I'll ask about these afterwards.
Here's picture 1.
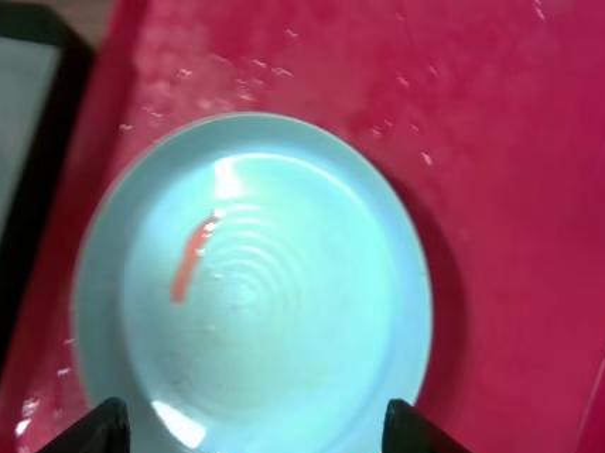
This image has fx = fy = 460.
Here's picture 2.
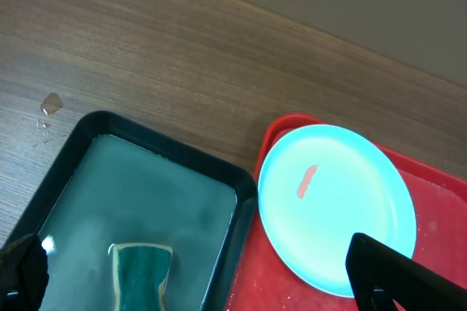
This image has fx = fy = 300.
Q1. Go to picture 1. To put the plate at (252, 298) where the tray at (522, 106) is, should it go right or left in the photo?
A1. right

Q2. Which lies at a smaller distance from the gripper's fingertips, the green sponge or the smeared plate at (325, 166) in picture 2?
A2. the green sponge

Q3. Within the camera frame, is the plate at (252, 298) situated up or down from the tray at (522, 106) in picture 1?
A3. down

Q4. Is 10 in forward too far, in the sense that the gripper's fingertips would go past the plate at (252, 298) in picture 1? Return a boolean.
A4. true

